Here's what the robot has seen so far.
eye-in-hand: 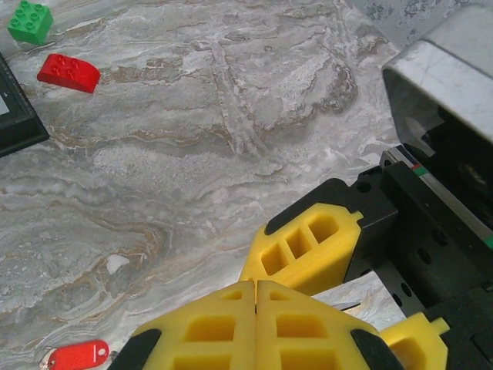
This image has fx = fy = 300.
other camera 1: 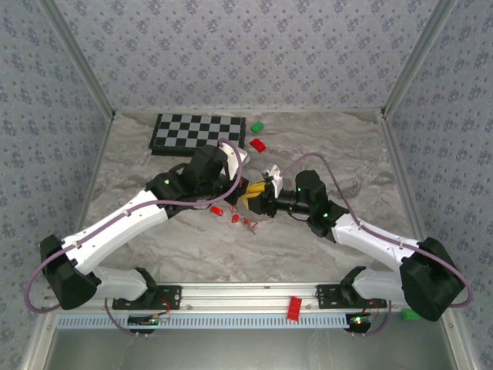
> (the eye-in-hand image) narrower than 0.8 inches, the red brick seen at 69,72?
no
